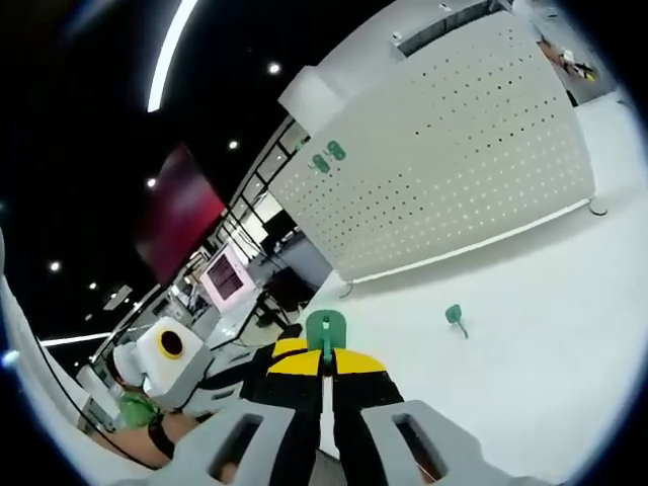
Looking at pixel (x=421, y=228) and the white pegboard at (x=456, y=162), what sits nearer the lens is the white pegboard at (x=456, y=162).
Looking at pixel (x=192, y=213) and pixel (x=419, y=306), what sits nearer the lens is pixel (x=419, y=306).
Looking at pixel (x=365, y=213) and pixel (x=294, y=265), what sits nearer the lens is pixel (x=365, y=213).
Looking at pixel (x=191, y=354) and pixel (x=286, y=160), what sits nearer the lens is pixel (x=191, y=354).
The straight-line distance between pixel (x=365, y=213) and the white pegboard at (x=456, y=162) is 23 centimeters.
